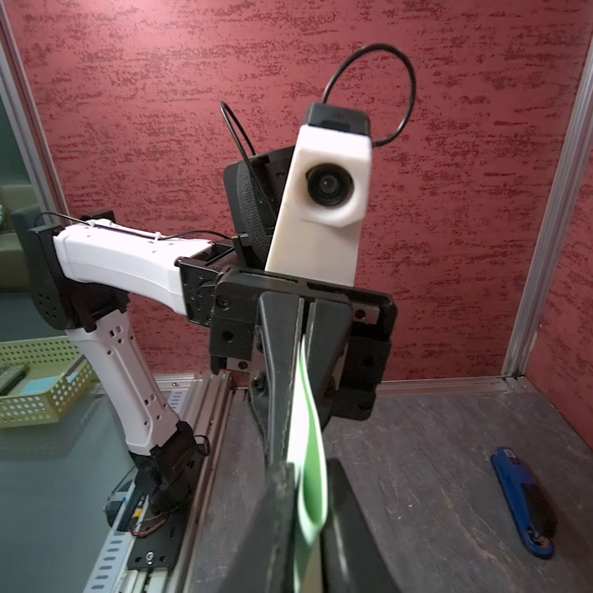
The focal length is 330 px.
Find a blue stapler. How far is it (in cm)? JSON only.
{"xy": [533, 515], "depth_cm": 48.5}
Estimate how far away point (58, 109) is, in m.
0.60
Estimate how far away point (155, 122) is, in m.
0.61
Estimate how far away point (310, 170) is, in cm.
13.4
